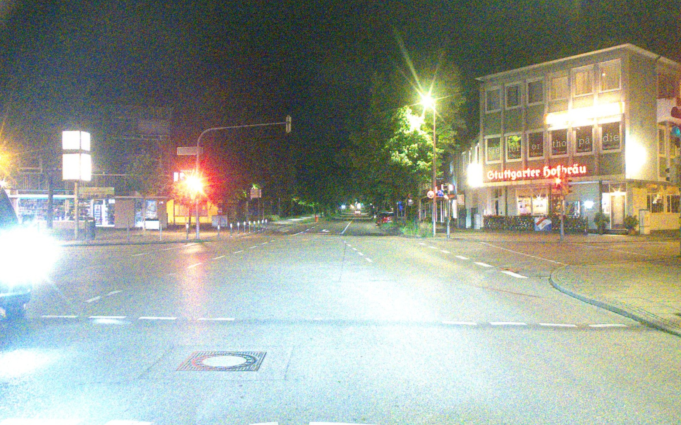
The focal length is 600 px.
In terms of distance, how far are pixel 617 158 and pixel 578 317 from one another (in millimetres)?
27876

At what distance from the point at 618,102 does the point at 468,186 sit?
52.4ft

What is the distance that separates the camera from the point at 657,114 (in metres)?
35.5

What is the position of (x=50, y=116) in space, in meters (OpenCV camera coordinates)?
(-24.17, -7.68, 49.96)

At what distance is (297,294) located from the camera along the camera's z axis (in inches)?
430

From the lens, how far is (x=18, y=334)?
739 cm

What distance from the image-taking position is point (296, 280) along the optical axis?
1315cm

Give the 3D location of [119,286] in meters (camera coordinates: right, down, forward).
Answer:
(-4.43, 1.41, 12.00)

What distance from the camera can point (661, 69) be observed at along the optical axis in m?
36.0

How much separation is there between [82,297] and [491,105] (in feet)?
114

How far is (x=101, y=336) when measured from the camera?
720cm

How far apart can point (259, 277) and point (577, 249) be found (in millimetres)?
15423

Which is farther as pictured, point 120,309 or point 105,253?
point 105,253

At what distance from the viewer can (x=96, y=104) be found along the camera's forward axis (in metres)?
52.3

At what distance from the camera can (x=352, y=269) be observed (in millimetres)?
15836

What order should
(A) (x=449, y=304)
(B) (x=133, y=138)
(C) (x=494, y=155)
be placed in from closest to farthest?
(A) (x=449, y=304)
(C) (x=494, y=155)
(B) (x=133, y=138)

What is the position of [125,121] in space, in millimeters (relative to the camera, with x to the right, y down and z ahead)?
(-19543, -7917, 54511)

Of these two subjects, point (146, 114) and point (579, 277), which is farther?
point (146, 114)

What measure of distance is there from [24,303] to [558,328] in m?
7.20

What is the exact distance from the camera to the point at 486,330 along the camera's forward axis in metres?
7.84

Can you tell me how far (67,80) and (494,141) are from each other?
99.7ft

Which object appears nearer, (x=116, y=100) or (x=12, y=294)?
(x=12, y=294)

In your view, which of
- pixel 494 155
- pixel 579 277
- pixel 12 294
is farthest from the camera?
pixel 494 155
